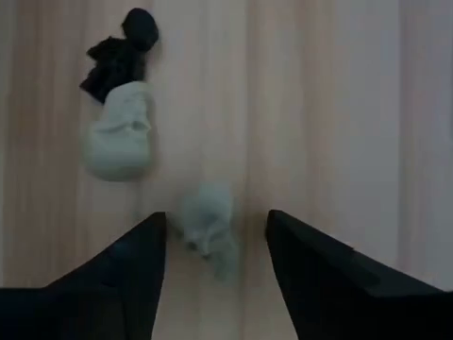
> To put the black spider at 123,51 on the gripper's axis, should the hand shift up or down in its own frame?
up
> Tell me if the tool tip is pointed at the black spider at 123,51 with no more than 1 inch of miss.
no
